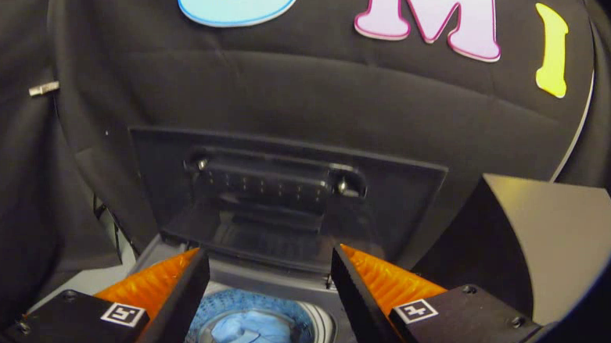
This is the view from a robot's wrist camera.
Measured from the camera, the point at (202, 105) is 55.3 cm away.
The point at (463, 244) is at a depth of 22.8 cm.
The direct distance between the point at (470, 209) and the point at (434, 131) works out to 36.4 cm.
